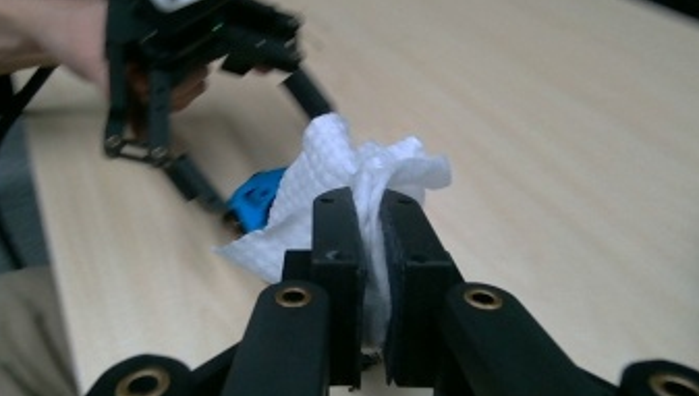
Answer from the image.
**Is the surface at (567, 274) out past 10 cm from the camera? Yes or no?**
Yes

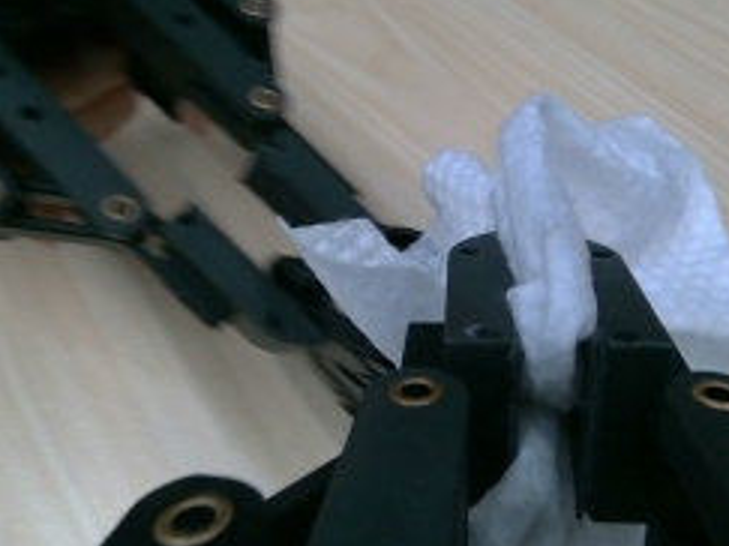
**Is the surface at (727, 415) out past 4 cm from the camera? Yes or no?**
Yes

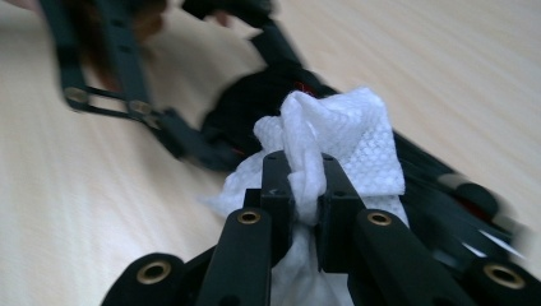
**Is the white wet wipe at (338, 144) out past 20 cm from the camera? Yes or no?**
No

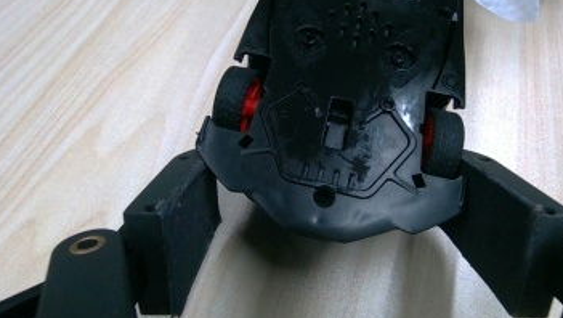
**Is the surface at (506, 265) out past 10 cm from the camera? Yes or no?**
No

